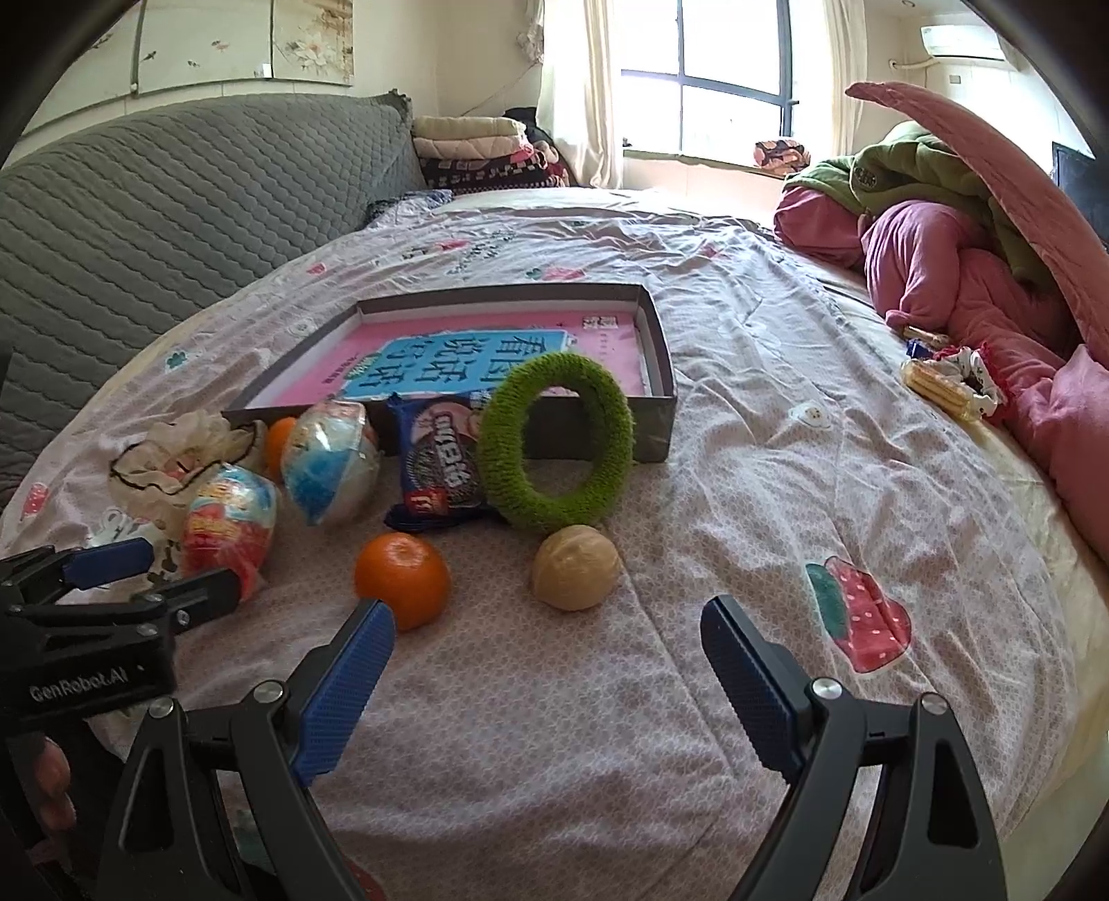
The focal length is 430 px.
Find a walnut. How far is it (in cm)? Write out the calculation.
Location: (576, 567)
Endpoints: (561, 611), (591, 527)
Apparent span = sqrt((591 - 561)^2 + (611 - 527)^2) = 89 px
Physical span: about 3.4 cm
Depth = focal length * physical span / apparent span = 430 * 3.4 / 89 = 16.4 cm
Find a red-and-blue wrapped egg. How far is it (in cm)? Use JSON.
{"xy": [229, 531], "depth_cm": 15.4}
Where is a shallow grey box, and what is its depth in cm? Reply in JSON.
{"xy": [662, 409], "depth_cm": 20.4}
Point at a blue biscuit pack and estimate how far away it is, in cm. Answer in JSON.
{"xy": [441, 461], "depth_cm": 18.9}
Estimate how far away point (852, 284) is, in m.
0.573
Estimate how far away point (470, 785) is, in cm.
11.1
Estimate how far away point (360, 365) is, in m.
0.336
